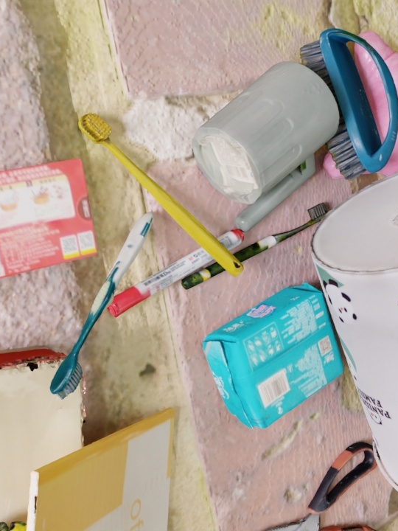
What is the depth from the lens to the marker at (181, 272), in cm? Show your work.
Opposite edges: (107, 310), (243, 232)
Real span across the view ≈ 13.5 cm
Span in the image = √((243 − 107)² + (310 − 232)²) = 157 px
Focal length ≈ 680 px
Depth = focal length × real span ÷ span in the image = 680 × 13.5 ÷ 157 = 58.5 cm
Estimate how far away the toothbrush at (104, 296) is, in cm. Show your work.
Opposite edges: (151, 212), (58, 398)
Real span across the view ≈ 15.6 cm
Span in the image = √((151 − 58)² + (398 − 212)²) = 208 px
Depth = focal length × real span ÷ span in the image = 680 × 15.6 ÷ 208 = 51.0 cm
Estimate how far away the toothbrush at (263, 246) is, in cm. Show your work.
Opposite edges: (183, 287), (329, 206)
Real span across the view ≈ 15.7 cm
Span in the image = √((329 − 183)² + (287 − 206)²) = 167 px
Depth = focal length × real span ÷ span in the image = 680 × 15.7 ÷ 167 = 63.9 cm
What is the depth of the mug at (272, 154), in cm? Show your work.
Opposite edges: (213, 186), (329, 89)
Real span across the view ≈ 13.4 cm
Span in the image = √((329 − 213)² + (186 − 89)²) = 151 px
Depth = focal length × real span ÷ span in the image = 680 × 13.4 ÷ 151 = 60.3 cm
